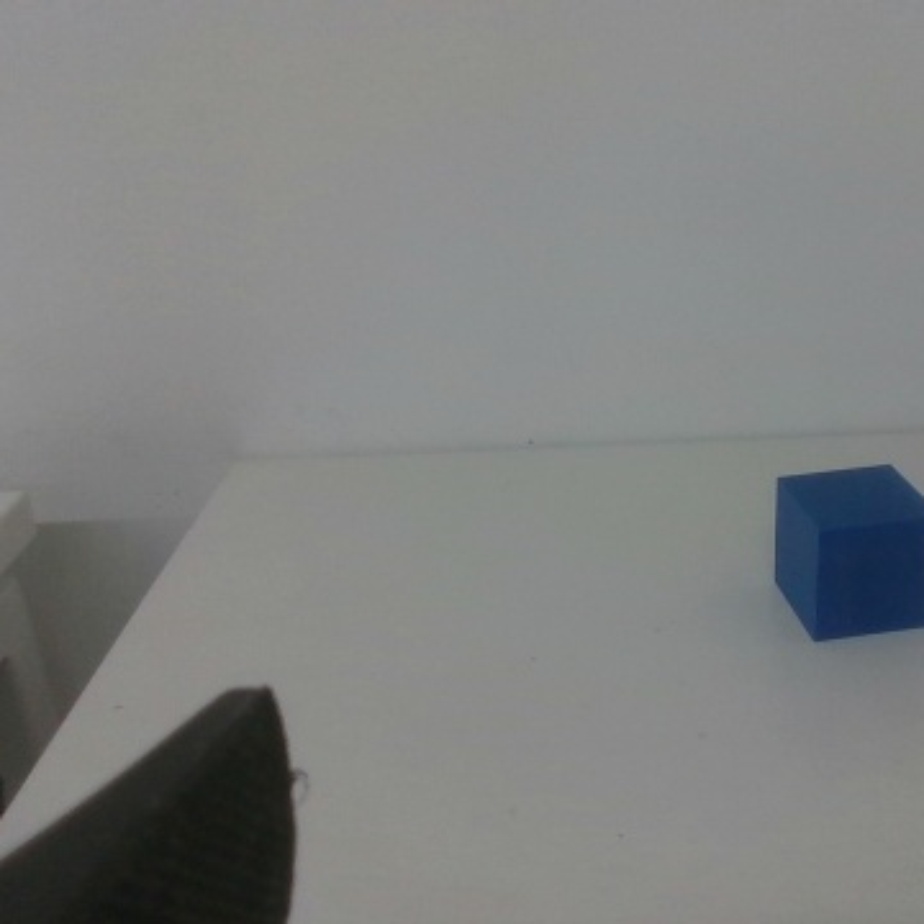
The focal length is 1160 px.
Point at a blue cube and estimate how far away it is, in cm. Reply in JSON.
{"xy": [858, 524], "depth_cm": 44.4}
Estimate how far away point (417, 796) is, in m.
0.39
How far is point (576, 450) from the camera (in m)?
0.65
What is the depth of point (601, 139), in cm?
58.1
